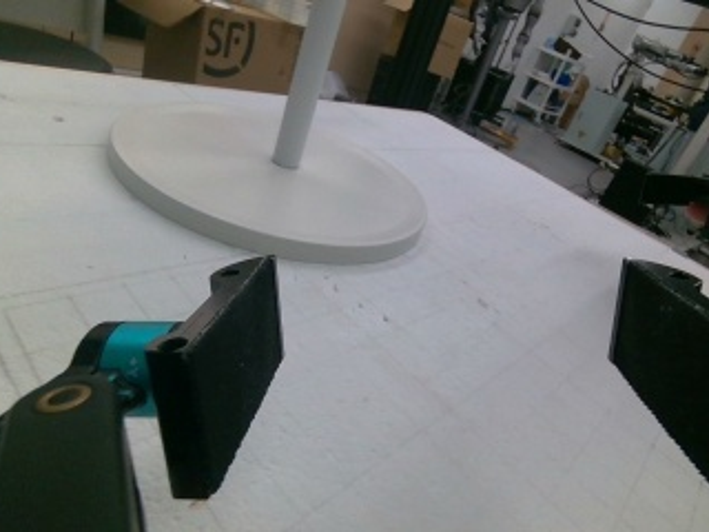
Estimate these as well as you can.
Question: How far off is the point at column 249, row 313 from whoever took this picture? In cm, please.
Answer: 8.7 cm

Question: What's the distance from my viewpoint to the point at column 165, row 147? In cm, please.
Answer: 30.2 cm

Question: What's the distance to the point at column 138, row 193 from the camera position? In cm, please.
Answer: 26.4 cm

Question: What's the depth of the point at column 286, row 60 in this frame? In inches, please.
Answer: 79.2 in

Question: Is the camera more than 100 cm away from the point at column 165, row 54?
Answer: yes

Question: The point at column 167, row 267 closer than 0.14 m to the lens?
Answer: no

